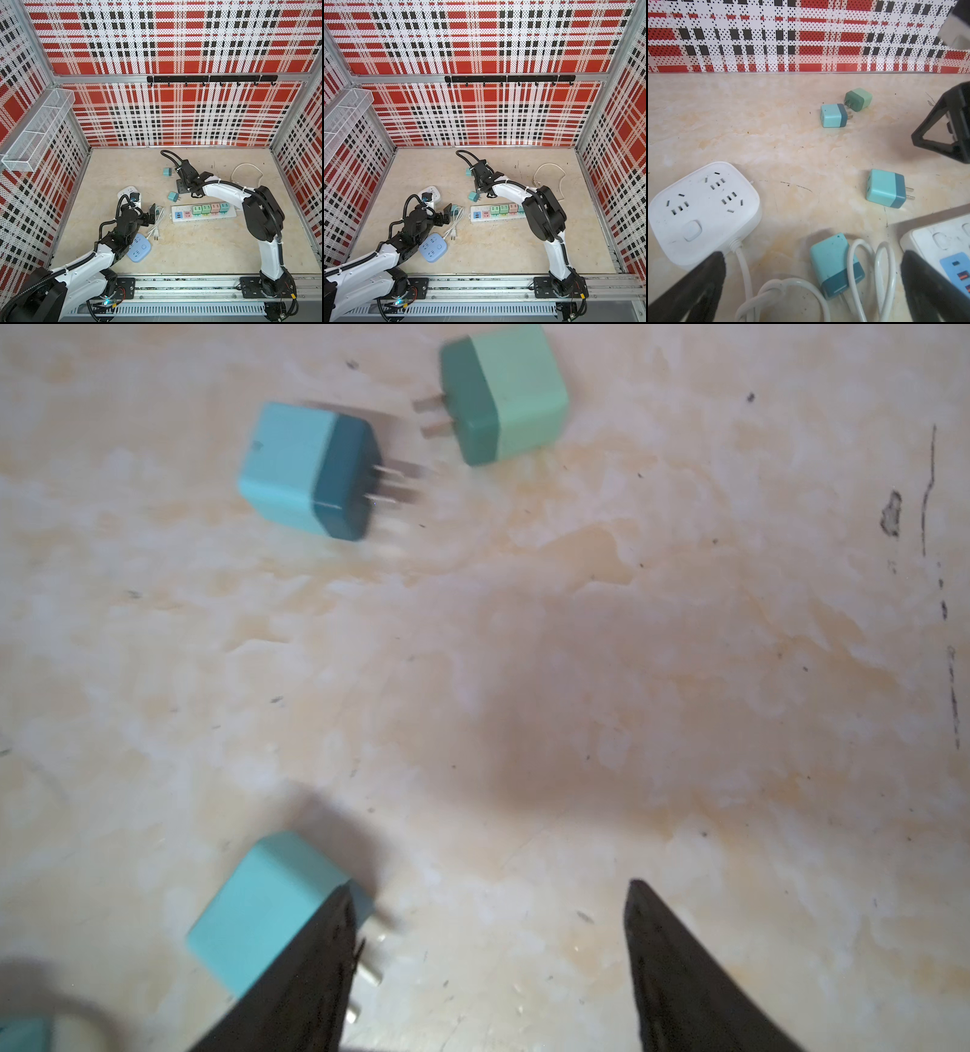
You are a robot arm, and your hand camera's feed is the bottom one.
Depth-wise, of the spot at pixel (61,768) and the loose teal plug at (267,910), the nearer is the loose teal plug at (267,910).
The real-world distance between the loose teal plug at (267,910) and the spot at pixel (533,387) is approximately 206 mm.
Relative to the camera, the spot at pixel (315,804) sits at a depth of 164 mm.
